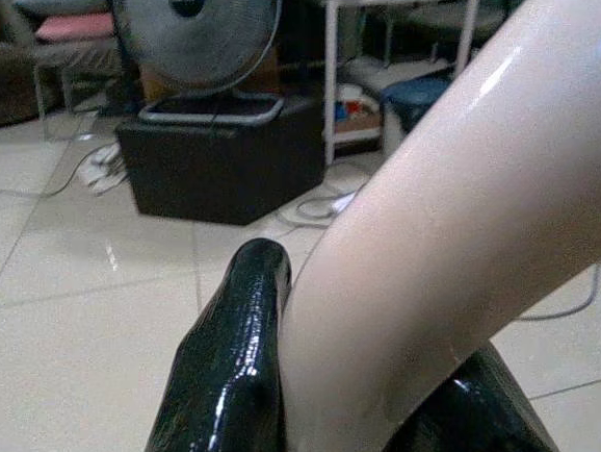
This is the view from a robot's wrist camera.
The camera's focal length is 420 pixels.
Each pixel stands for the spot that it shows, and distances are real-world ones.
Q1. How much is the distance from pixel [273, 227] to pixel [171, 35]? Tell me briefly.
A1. That's roughly 54.7 centimetres.

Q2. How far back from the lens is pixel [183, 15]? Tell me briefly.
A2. Looks like 95.2 centimetres.

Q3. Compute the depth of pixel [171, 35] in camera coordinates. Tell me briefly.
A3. I'd estimate 97.9 centimetres.

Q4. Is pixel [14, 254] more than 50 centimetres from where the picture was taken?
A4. Yes

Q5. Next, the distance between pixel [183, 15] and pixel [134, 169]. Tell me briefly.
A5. I get 42.6 centimetres.

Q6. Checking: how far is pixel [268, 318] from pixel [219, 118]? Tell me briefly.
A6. Roughly 104.6 centimetres.

